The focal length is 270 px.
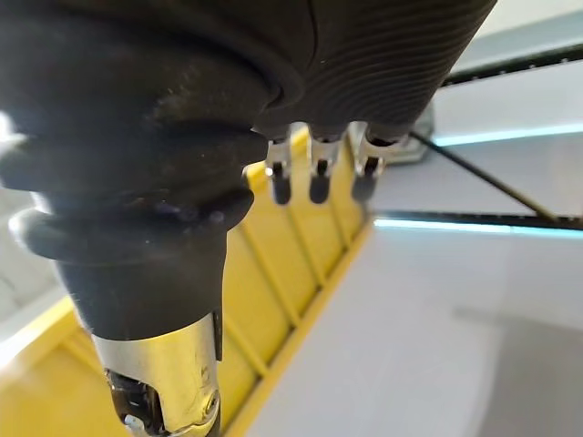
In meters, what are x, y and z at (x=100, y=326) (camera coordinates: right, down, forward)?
(-0.041, 0.021, 0.061)

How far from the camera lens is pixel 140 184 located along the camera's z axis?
0.051 m

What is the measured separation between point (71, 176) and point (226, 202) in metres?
0.028

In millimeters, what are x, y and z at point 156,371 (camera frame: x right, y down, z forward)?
(-32, 35, 69)

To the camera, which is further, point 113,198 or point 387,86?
point 387,86

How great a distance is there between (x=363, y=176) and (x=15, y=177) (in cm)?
14.2

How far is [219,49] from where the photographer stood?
0.050 metres

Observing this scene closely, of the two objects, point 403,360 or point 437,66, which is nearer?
point 437,66

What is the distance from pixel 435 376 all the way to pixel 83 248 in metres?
1.041

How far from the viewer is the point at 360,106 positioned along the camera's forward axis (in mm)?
82

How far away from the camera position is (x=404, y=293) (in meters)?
1.098

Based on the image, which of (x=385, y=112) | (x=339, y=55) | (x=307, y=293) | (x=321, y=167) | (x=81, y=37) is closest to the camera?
(x=81, y=37)

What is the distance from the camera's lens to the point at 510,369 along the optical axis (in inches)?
31.01

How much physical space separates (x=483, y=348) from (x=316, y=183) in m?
0.980

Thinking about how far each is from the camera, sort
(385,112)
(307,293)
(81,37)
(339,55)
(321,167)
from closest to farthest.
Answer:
(81,37)
(339,55)
(385,112)
(321,167)
(307,293)

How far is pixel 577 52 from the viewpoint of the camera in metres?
0.538

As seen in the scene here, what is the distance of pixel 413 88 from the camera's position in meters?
0.076

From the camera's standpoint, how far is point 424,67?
0.222 ft

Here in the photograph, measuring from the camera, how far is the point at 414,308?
40.82 inches

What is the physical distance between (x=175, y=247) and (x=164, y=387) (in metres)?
0.041

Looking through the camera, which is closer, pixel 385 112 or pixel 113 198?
pixel 113 198

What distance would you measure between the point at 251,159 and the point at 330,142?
0.073 meters

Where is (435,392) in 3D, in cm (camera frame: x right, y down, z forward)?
(44.1, 47.8, 81.9)
